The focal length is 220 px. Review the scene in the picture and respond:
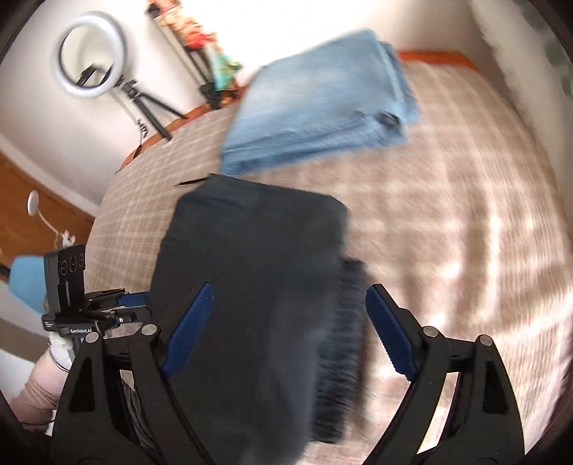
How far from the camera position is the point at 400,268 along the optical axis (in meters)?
0.153

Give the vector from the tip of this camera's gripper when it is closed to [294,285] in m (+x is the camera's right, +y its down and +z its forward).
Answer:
(0.004, 0.007, 0.029)

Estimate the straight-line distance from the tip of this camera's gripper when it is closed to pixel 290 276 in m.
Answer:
0.034

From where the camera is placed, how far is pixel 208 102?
0.379 m

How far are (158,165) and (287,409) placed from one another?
49.4cm

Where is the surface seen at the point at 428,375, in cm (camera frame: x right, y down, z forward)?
(4.3, 4.6, 4.5)

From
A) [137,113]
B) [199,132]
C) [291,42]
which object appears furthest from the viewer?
[137,113]

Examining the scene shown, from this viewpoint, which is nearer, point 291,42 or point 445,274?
point 445,274

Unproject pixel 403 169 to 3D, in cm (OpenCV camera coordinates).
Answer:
(11.1, -5.4, 18.6)

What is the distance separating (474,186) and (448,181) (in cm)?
2.8

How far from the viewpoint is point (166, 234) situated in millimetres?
257

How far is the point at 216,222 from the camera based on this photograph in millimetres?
222

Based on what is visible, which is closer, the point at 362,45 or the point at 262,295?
the point at 262,295

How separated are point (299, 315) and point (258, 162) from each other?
0.177 m

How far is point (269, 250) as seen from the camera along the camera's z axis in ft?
0.593

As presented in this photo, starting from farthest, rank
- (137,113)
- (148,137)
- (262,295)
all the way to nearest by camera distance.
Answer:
1. (148,137)
2. (137,113)
3. (262,295)

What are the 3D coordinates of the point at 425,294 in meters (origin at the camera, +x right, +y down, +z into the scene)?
(0.103, 0.051, 0.135)

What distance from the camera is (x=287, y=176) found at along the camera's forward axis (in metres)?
0.241

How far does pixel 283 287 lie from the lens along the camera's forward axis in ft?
0.529

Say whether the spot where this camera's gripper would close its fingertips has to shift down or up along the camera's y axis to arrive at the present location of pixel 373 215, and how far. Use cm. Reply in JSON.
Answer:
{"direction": "up", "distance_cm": 4.5}

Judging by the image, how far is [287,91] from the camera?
270 millimetres

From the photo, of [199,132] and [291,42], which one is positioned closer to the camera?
[291,42]

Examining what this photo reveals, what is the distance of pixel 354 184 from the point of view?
7.96 inches

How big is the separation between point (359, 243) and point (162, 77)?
575mm

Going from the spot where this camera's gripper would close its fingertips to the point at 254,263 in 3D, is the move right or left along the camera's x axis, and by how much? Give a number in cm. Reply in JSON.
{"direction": "left", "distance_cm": 2.8}

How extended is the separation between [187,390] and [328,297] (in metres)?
0.172

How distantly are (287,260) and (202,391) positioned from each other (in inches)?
6.00
